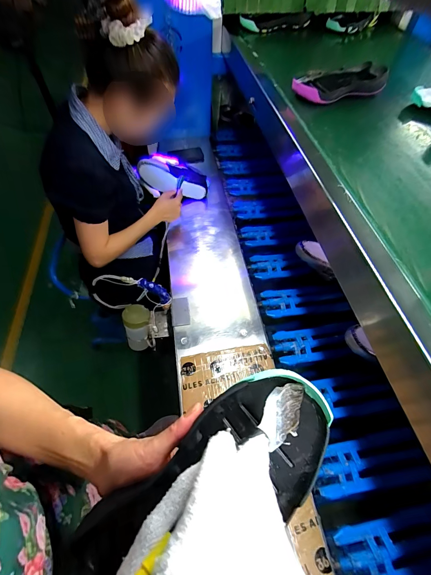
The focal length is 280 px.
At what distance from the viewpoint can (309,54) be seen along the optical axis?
98.7cm

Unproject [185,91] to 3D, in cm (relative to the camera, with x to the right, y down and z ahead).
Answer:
(-12.6, -83.6, 117.9)

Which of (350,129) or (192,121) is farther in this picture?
(192,121)

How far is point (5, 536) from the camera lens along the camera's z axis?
0.174m

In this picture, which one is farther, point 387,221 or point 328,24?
point 328,24

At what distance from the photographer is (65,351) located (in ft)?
5.740

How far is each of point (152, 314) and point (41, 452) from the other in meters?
0.536

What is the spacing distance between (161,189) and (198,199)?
0.139 m

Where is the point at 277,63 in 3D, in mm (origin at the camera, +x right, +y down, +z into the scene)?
(225, -809, 1002)

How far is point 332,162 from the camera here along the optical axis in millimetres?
502

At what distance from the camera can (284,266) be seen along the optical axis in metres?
0.913

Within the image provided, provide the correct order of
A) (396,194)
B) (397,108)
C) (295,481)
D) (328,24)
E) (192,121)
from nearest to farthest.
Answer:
(295,481)
(396,194)
(397,108)
(328,24)
(192,121)

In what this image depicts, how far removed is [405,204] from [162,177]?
73.5cm

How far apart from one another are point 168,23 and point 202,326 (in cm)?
91.1

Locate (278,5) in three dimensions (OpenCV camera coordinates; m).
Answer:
(0.206, -0.926, 0.910)

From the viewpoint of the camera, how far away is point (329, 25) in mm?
955

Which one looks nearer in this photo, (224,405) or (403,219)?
(224,405)

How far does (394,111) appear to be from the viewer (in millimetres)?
629

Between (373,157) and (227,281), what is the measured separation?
0.461 metres

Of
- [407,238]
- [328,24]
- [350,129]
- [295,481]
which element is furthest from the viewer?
[328,24]

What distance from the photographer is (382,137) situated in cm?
56.6

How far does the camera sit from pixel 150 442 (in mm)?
247

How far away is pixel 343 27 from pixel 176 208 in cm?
85.3
